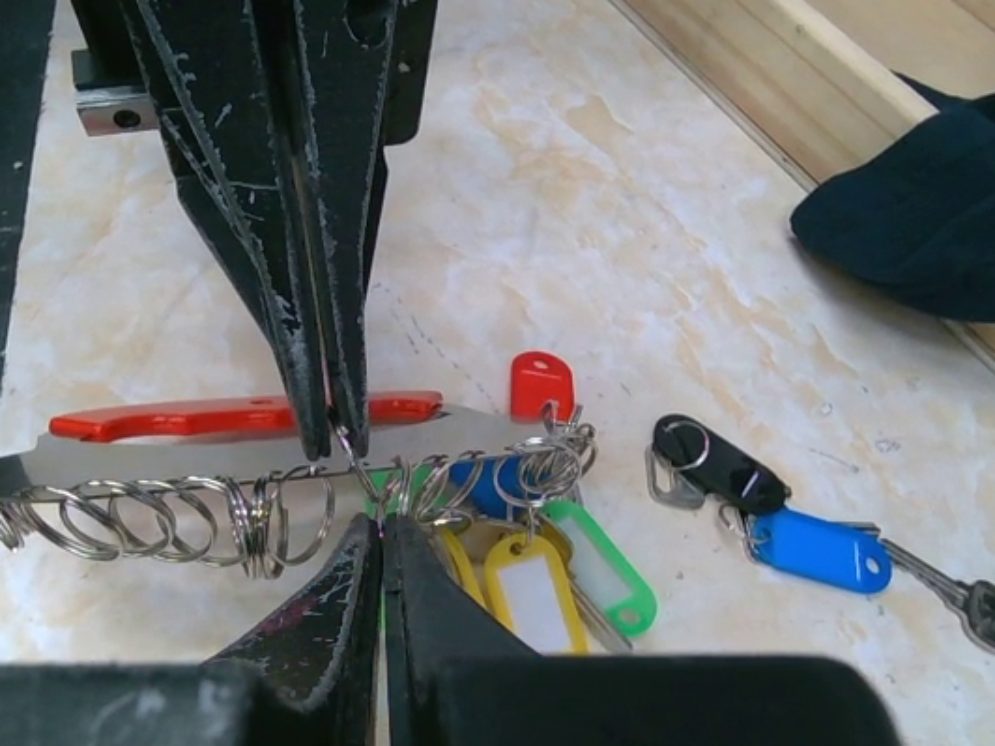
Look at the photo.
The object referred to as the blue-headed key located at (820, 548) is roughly 5.2 cm long.
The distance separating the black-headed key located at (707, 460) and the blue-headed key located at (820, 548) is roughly 4.6 cm.
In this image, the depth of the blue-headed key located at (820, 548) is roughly 24.1 cm.
